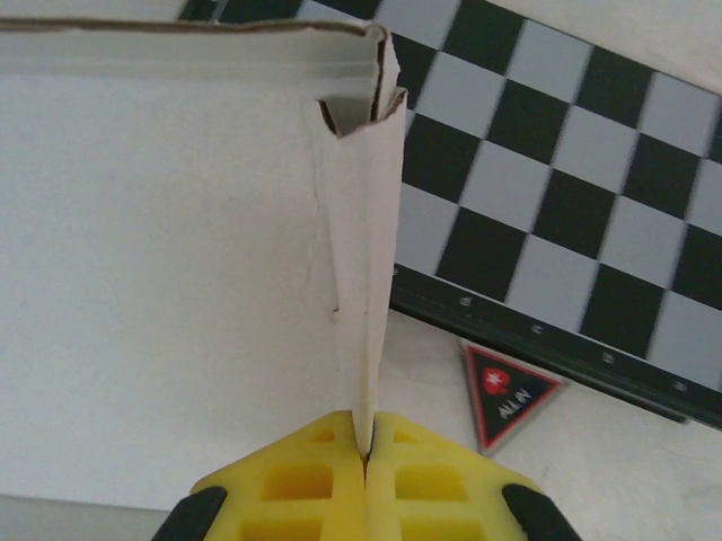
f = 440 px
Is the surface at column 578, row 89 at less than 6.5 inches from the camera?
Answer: no
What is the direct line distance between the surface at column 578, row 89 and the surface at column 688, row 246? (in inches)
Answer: 4.1 inches or so.
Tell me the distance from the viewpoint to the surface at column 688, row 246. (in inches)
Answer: Depth: 9.2 inches.
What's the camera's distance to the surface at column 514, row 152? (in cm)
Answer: About 23.7 centimetres from the camera.
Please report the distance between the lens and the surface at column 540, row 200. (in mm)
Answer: Estimated at 234 millimetres.
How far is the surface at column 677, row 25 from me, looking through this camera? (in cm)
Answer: Its depth is about 30.0 centimetres.
